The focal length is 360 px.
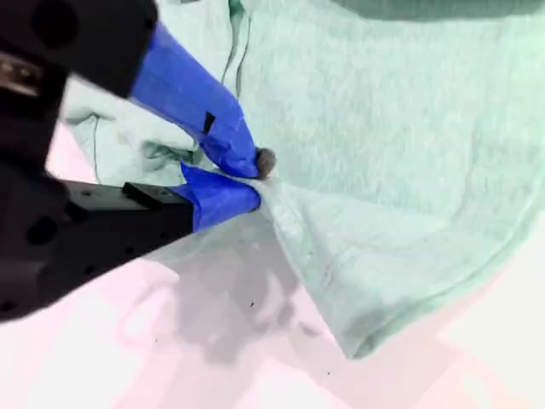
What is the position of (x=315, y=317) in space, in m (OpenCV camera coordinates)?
(0.010, 0.056, 0.156)

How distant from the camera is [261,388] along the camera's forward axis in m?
0.163

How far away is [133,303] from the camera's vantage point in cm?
20.6

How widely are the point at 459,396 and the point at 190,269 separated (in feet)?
0.431

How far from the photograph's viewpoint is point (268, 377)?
0.531 ft

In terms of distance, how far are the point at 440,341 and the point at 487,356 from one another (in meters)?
0.014

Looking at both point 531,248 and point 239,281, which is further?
point 239,281

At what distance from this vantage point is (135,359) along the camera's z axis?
0.654ft

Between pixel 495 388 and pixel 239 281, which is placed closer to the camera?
pixel 495 388

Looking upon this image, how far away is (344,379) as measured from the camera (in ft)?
0.479

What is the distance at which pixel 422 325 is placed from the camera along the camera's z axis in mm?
136

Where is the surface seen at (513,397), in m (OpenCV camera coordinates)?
(0.071, 0.070, 0.120)

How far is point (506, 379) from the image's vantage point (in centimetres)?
12.2

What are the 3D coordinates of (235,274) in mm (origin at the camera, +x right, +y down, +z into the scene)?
(-27, 42, 179)

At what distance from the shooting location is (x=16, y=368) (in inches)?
9.66

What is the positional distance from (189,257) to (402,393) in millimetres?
118

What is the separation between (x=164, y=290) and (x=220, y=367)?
2.08 inches

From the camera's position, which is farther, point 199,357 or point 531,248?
point 199,357

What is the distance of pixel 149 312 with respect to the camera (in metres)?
0.199

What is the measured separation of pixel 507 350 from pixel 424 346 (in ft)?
0.085
